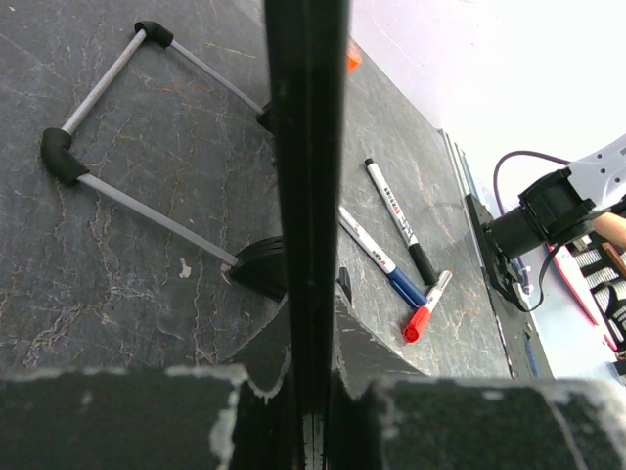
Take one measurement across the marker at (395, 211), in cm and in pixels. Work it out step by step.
True span ≈ 14.0 cm
Opposite edges: (368, 158), (433, 284)
Span in pixels = √((433 − 368)² + (284 − 158)²) = 142 px
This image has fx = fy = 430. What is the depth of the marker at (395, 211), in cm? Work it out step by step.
Depth = focal length × true span / span in pixels = 430 × 14.0 / 142 = 42.4 cm
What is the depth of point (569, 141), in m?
0.851
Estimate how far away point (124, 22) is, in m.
0.267
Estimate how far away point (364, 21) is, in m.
0.697
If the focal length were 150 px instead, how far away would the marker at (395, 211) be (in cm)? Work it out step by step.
Depth = focal length × true span / span in pixels = 150 × 14.0 / 142 = 14.8 cm
